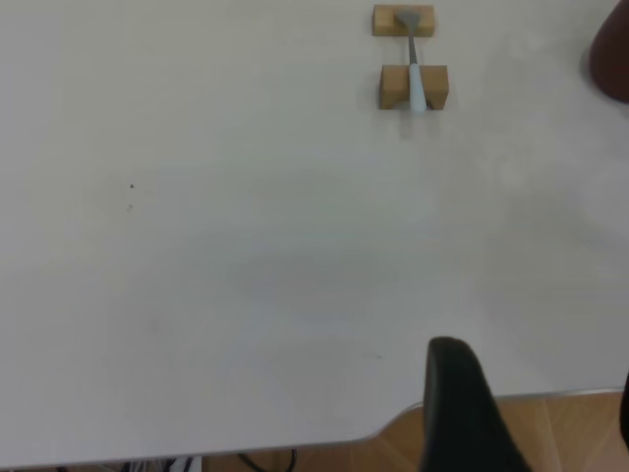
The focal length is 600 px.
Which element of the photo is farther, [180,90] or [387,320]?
[180,90]

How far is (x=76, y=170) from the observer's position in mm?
549

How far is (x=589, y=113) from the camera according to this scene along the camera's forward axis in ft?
1.893

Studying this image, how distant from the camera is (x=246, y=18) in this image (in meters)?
0.631

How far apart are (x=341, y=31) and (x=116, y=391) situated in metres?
0.408

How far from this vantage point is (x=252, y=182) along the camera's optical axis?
1.785ft

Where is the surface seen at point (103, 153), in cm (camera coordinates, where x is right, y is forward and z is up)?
(-20.0, 55.7, 8.2)

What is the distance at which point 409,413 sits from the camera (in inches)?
18.31

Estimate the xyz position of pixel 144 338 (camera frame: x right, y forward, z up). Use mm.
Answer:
(-140, 481, -76)

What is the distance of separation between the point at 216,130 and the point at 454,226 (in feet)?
0.780

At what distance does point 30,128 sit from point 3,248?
124mm

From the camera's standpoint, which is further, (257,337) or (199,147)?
(199,147)

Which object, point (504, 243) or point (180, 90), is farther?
point (180, 90)

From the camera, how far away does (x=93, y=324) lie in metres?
0.486

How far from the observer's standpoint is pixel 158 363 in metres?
0.473

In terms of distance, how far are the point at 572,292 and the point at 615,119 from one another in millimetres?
189

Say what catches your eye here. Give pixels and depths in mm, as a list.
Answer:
- spoon (416, 69): 553 mm

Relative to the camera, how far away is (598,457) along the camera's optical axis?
1220 millimetres
